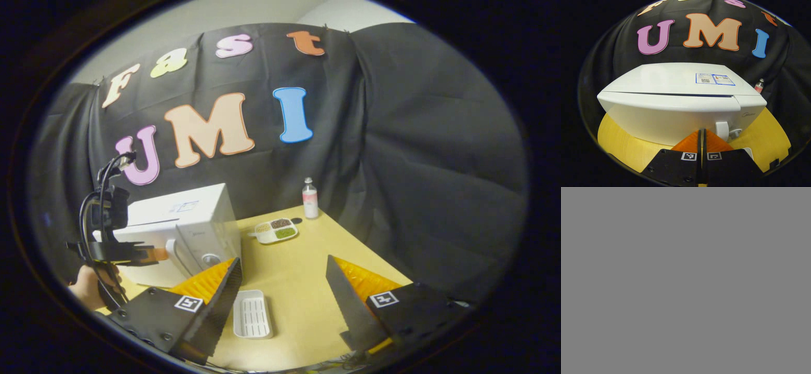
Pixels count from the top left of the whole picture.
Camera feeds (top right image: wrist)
Operator: is the camera less than 7 centimetres away from the white microwave at column 681, row 103
Yes or no?
Robot: no
Operator: Need the closer of the point at column 758, row 85 and the point at column 731, row 72 to the camera.
Robot: the point at column 731, row 72
Operator: Report the depth value at the point at column 639, row 115. Give it in cm. Write numbers in words.
Robot: thirteen centimetres
Operator: How far is the point at column 719, row 61 from where the picture was taken? Give it in cm. Write numbers in words.
Robot: forty-five centimetres
Operator: If I drew a straight line from the point at column 752, row 104 to the white microwave at column 681, row 103, how long would it be? Give it in cm. Write numbers in words.
Robot: eleven centimetres
